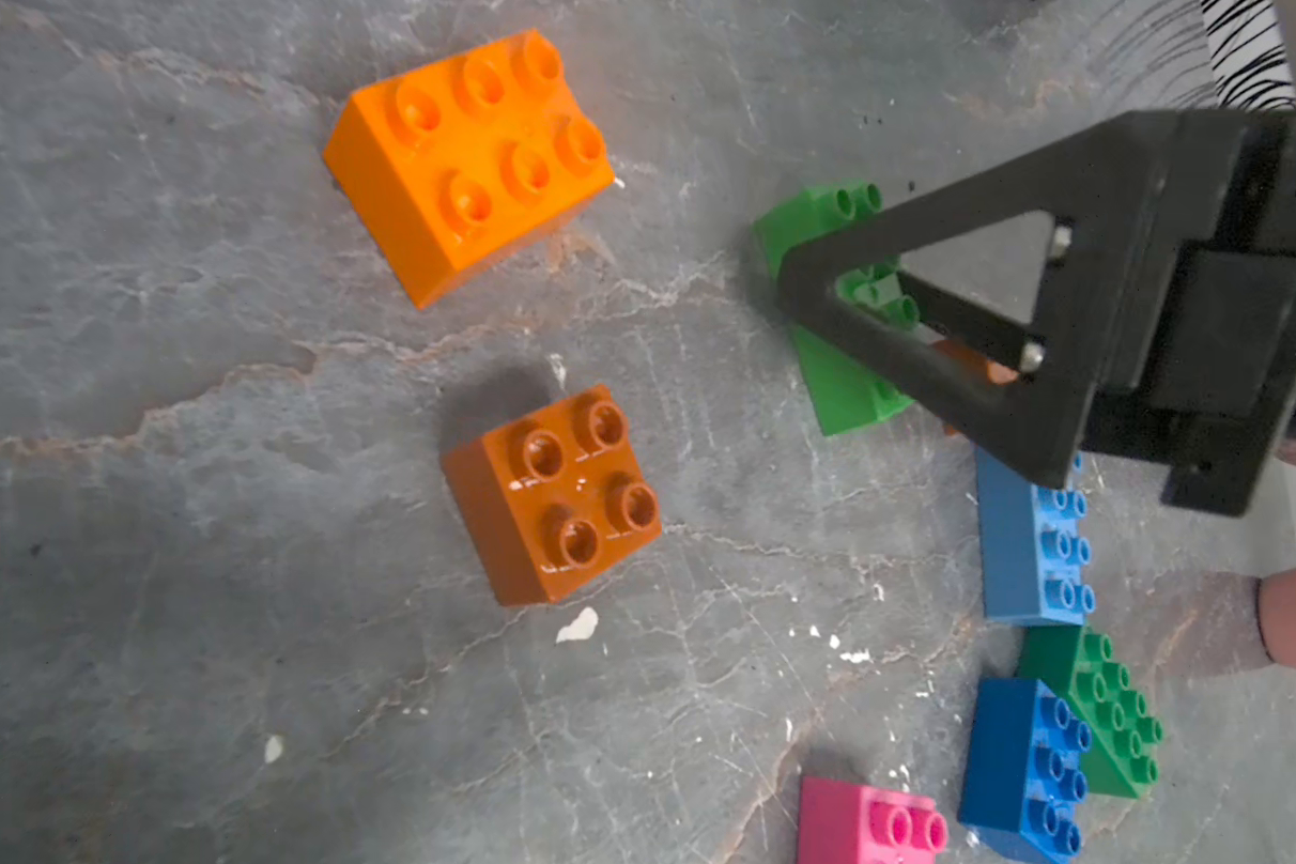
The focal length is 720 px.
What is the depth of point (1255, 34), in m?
0.576
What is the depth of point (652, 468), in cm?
17.5
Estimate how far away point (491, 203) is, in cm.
13.0
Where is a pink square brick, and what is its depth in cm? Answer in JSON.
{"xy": [864, 849], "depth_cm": 17.2}
